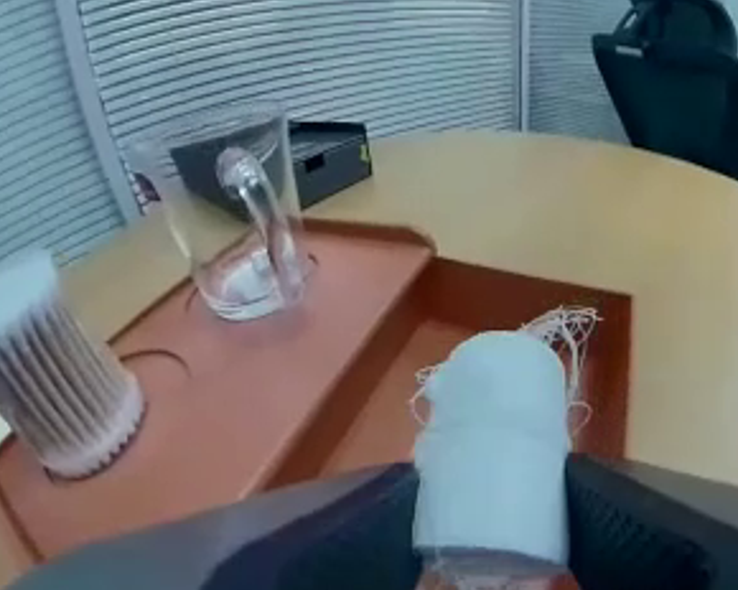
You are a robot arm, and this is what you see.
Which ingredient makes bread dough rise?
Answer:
Yeast
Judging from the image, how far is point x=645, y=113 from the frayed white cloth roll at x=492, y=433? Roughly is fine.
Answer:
Approx. 1019 mm
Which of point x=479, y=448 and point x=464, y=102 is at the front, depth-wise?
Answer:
Point x=479, y=448
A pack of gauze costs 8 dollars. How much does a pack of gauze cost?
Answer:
A pack of gauze costs 8 dollars.
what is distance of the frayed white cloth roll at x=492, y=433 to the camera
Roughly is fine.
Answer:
Approx. 93 mm
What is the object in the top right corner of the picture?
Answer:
It is a dark chair.
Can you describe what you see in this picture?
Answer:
My gripper is holding a white roll with loose threads over a reddish-brown tray on a light wooden table, with a clear glass mug, a container of thin sticks, a dark box, window blinds and a dark chair also in view.
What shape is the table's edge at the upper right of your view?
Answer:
The table's edge is curved.
